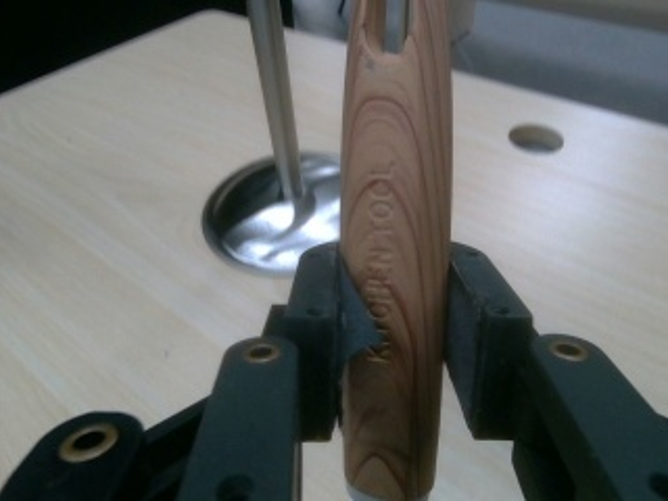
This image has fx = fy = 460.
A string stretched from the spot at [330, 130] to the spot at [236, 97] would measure 13.3 centimeters.
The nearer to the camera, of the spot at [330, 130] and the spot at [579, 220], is the spot at [579, 220].
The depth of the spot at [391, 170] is 8.6 centimeters.
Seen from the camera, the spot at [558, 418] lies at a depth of 6.1 centimeters.
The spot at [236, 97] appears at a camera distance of 51.4 centimeters.
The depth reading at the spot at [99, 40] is 119.2 centimeters.
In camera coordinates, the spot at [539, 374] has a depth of 6.7 centimeters.
